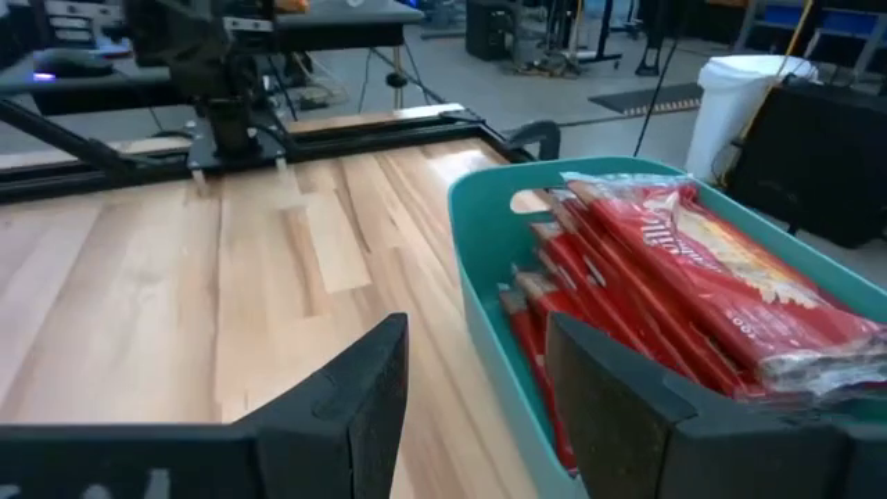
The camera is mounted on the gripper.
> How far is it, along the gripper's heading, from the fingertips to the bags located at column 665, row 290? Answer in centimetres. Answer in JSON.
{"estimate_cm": 10.8}
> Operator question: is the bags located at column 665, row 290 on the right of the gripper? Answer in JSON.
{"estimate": true}
